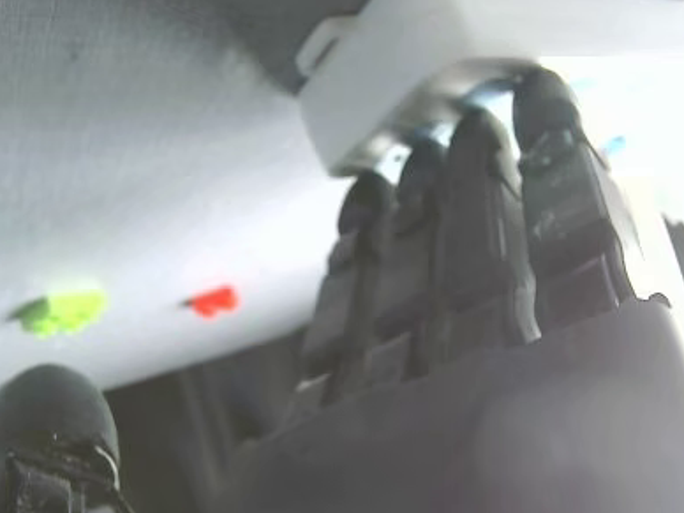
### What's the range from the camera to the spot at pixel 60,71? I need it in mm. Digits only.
151

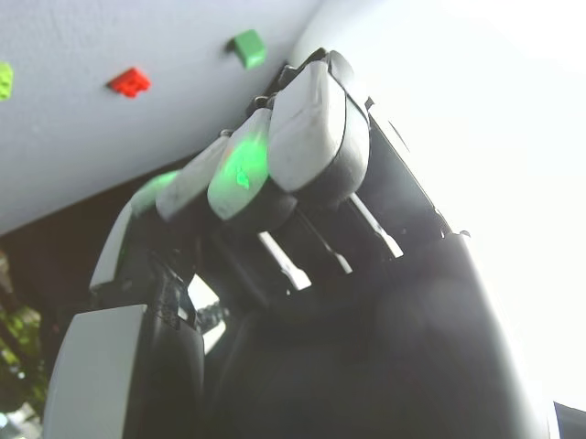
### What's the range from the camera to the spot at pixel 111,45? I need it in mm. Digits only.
295

